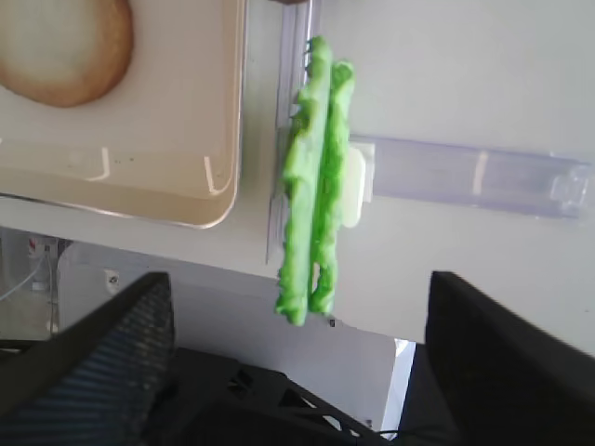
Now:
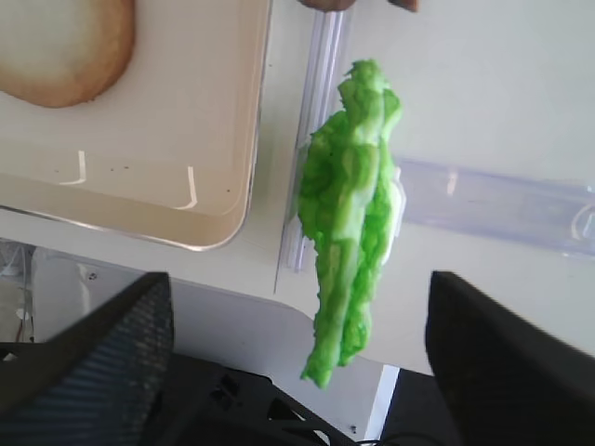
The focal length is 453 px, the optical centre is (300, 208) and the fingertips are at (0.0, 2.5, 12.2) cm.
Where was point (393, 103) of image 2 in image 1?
[346, 75]
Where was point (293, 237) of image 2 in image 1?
[279, 212]
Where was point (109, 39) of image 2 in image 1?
[110, 43]
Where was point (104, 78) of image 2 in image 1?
[108, 78]
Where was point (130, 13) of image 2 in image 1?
[128, 20]
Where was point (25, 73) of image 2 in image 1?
[39, 78]
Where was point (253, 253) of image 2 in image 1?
[245, 231]
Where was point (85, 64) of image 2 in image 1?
[90, 66]
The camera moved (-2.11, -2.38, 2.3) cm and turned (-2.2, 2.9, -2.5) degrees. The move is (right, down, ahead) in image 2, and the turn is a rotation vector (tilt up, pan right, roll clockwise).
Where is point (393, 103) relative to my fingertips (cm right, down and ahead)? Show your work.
Same point in image 1: (346, 75)
Lens distortion: small
Without the rotation = (346, 75) rotated by (2.2, -2.9, 2.5) degrees = (330, 58)
Parallax in x = 330 − 393 = -63 px
Pixels from centre = 330 − 300 = 30 px
Depth = (focal length × move right − pixels from centre × move ahead) / parallax = (453 × (-2.11) − 30 × 2.3) / (-63) = (-955.83 − 69) / (-63) = -1024.83 / (-63) = 16.3 cm
Right of the camera = (x − centre x) × depth / focal length = (393 − 300) × 16.3 / 453 = 3.3 cm
Down from the camera = (y − centre y) × depth / focal length = (103 − 208) × 16.3 / 453 = -3.8 cm
Offset = (right, down, depth) − fingertips = (3.3, -3.8, 16.3) − (0.0, 2.5, 12.2) = (3.3, -6.3, 4.1) cm
Is that point where the fingertips would close? no
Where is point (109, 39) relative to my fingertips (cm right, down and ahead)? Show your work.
Same point in image 1: (110, 43)
Lens distortion: small
Without the rotation = (110, 43) rotated by (2.2, -2.9, 2.5) degrees = (87, 10)
Parallax in y = 10 − 39 = -29 px
Pixels from centre = 10 − 208 = -198 px
Depth = (focal length × move down − pixels from centre × move ahead) / parallax = (453 × (-2.38) − (-198) × 2.3) / (-29) = (-1078.14 − (-455.4)) / (-29) = -622.74 / (-29) = 21.5 cm
Right of the camera = (x − centre x) × depth / focal length = (109 − 300) × 21.5 / 453 = -9.1 cm
Down from the camera = (y − centre y) × depth / focal length = (39 − 208) × 21.5 / 453 = -8.0 cm
Offset = (right, down, depth) − fingertips = (-9.1, -8.0, 21.5) − (0.0, 2.5, 12.2) = (-9.1, -10.5, 9.3) cm
Is that point where the fingertips would close? no
